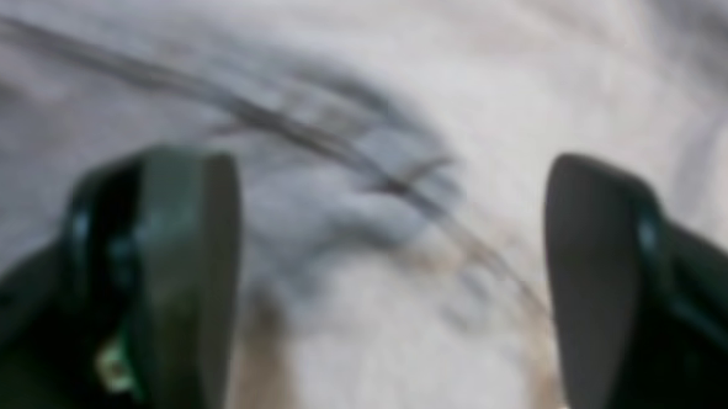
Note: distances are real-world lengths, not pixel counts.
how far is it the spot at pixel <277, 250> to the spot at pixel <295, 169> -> approx 18 mm
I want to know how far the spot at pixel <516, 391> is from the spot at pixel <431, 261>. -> Somewhere around 38 mm.
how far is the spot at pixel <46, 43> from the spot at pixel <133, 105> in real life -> Straight line: 19 mm.
